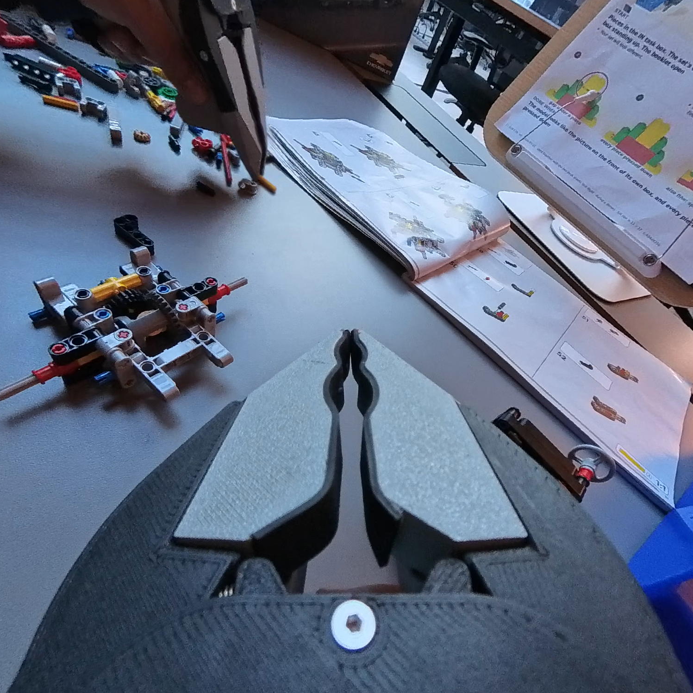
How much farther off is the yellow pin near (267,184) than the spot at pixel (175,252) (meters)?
0.089 metres
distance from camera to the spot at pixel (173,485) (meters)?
0.072 metres
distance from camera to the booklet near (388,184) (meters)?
0.428 metres
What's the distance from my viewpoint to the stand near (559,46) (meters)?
0.447 metres
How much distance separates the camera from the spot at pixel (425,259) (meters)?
0.338 metres
